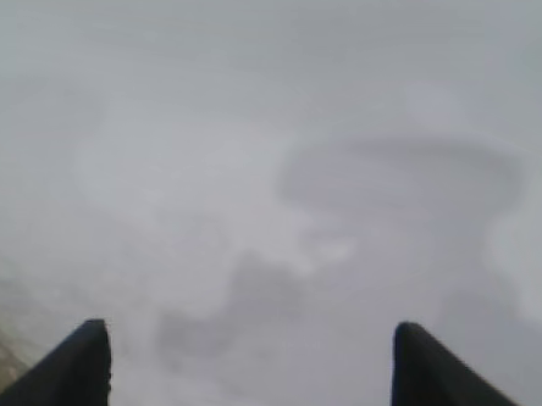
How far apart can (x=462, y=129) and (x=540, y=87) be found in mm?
32

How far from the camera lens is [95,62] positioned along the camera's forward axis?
288mm

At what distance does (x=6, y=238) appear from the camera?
29.0 centimetres

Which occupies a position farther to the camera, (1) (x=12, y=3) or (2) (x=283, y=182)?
(1) (x=12, y=3)

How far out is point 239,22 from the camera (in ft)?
0.898

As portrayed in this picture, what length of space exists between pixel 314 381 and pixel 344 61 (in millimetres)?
132

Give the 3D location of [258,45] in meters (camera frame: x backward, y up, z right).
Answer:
(-0.271, 0.068, -0.006)

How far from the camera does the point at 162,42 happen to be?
0.923ft

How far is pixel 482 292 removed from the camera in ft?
0.791

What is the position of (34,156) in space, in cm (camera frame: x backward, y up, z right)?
(-29.1, 2.2, -11.0)

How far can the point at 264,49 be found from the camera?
0.270 metres

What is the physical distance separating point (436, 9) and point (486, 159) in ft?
0.210

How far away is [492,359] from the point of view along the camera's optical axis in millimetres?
238

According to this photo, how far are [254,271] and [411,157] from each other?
0.079 meters

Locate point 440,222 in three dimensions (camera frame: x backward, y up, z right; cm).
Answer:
(-24.7, -0.8, 6.6)

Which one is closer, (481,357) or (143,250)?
(481,357)

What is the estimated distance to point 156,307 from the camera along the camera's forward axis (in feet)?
0.888

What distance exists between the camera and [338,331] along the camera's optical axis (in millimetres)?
252

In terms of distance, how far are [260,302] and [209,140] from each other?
0.074 meters
